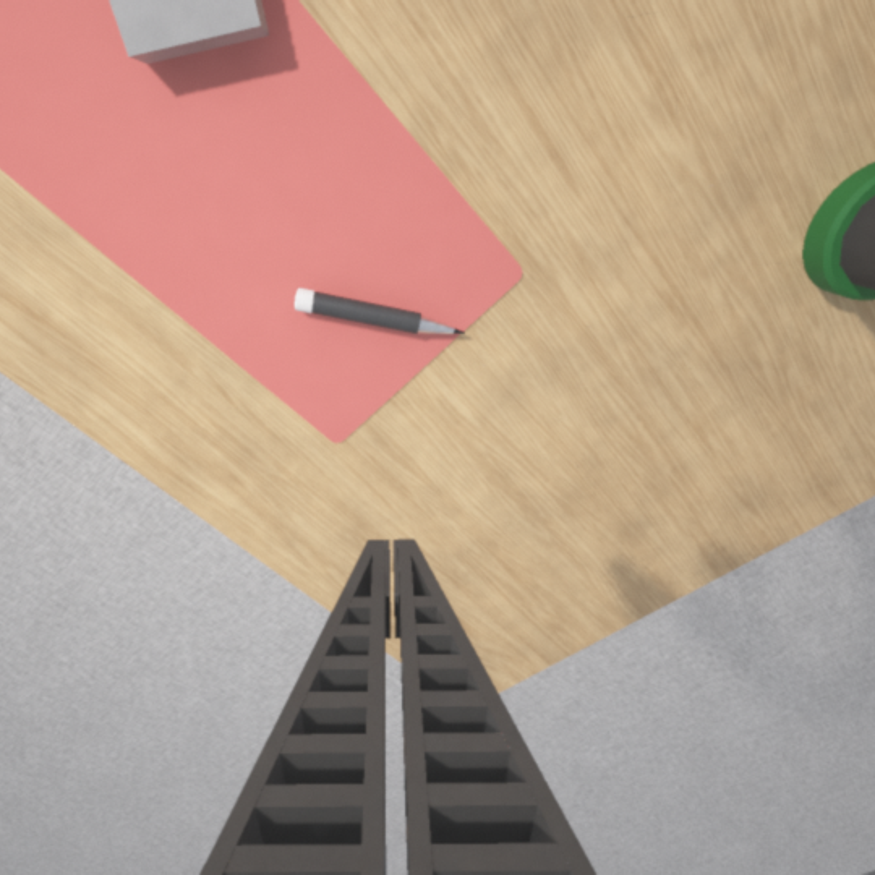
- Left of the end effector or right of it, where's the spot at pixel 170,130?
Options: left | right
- left
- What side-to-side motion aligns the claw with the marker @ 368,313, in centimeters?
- left by 1.4cm
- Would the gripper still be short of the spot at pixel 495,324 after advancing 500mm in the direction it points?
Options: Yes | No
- No
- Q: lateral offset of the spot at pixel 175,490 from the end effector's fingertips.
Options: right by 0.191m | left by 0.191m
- left by 0.191m
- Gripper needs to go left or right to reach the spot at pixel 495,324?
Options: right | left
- right
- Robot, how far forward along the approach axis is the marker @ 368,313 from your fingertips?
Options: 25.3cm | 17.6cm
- 25.3cm
